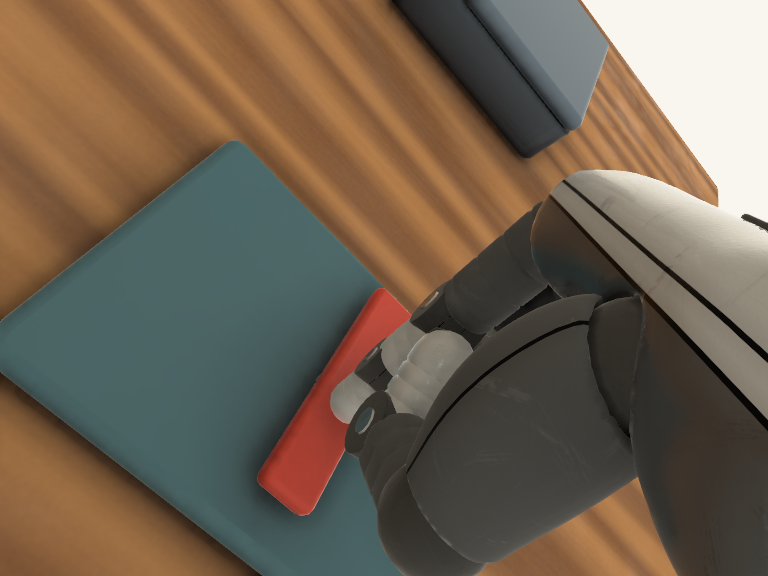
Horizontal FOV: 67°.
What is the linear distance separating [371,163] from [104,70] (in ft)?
0.408

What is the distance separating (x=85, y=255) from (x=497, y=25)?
0.273 meters

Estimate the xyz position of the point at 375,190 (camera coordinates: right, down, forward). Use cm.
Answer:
(-0.4, -4.8, 28.2)

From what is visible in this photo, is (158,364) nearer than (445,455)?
No

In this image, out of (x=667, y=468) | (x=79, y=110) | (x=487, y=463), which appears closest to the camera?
(x=667, y=468)

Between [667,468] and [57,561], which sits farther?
[57,561]

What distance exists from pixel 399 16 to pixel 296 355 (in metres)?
0.251

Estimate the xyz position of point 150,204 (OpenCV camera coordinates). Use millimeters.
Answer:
(-78, -28, 192)

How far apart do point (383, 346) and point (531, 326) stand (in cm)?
7.8

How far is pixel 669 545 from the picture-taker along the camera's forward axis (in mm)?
68

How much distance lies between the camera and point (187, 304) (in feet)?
0.604

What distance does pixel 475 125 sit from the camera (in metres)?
0.369

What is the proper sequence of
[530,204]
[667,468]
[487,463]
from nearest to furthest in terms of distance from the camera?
[667,468]
[487,463]
[530,204]

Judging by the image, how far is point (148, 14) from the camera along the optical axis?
0.233 meters

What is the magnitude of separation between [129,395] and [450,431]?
109mm

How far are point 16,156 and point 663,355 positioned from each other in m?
0.190

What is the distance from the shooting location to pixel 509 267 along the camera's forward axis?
138 millimetres

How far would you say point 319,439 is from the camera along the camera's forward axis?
181 mm

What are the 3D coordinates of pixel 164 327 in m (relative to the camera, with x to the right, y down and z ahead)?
(-0.067, 0.012, 0.176)

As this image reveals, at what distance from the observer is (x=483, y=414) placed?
87 mm

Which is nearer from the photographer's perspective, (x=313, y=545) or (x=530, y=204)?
(x=313, y=545)

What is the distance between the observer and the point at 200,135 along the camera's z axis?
22.7cm

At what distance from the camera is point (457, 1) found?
342mm
